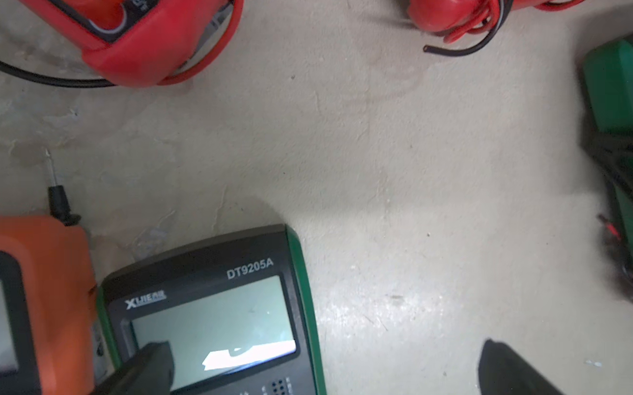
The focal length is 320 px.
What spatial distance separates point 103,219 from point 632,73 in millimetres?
269

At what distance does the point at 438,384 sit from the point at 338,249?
3.90 inches

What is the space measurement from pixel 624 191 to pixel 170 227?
24.2cm

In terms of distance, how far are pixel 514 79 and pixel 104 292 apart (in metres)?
0.227

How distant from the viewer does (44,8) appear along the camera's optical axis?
9.7 cm

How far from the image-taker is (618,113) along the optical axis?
16.7 centimetres

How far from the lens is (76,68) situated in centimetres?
14.3

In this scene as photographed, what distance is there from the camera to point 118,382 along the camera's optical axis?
8.0 cm

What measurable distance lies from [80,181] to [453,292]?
7.76 inches

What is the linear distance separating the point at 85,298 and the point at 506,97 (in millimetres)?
225

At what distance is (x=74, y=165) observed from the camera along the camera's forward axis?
14.7 centimetres

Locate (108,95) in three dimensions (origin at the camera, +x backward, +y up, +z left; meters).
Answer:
(-0.146, 0.043, 0.093)

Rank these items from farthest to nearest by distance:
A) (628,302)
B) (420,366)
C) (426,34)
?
(628,302)
(420,366)
(426,34)

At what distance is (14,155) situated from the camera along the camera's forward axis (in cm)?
14.3

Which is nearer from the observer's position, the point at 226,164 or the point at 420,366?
the point at 226,164

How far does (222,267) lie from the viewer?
13.8cm

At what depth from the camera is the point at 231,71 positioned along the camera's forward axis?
153 millimetres

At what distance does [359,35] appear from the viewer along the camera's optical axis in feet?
0.528

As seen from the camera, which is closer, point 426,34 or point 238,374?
point 238,374

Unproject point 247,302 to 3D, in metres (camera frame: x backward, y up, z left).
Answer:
(-0.142, -0.041, 0.029)

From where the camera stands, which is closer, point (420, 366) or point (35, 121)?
point (35, 121)

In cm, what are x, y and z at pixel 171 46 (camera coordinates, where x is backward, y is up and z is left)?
(-11.1, 4.9, 5.0)

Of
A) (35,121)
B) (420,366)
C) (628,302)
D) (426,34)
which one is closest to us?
(35,121)
